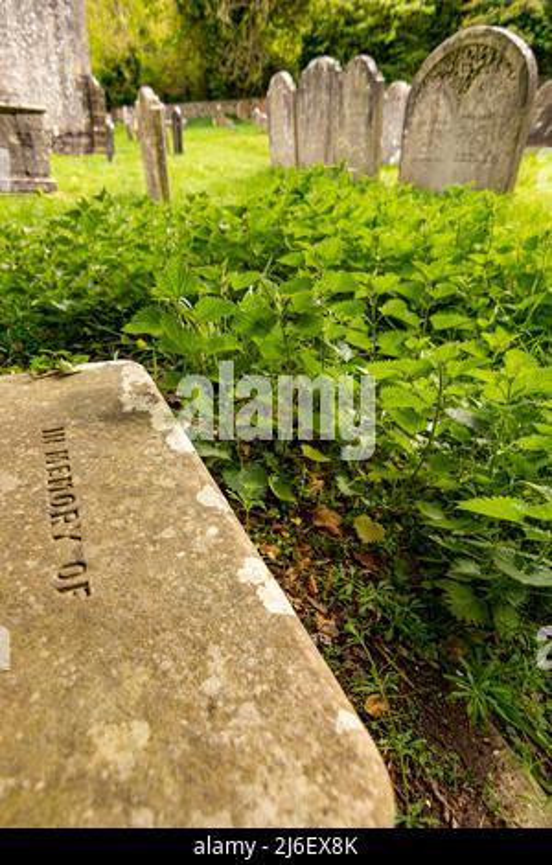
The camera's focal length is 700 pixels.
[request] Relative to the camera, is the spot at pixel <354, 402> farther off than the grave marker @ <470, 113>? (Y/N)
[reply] N
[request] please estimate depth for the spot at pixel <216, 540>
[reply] 137.1 centimeters
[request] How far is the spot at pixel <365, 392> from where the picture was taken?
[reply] 173.0 centimeters
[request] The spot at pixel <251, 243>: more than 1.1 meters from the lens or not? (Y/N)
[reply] Y
